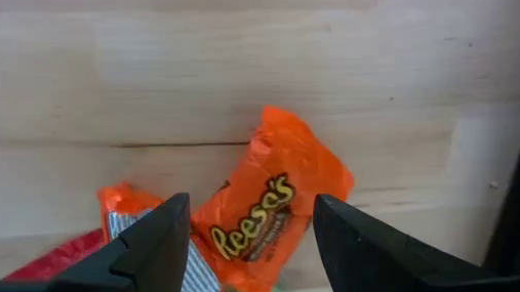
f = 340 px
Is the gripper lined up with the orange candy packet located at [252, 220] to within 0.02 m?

yes

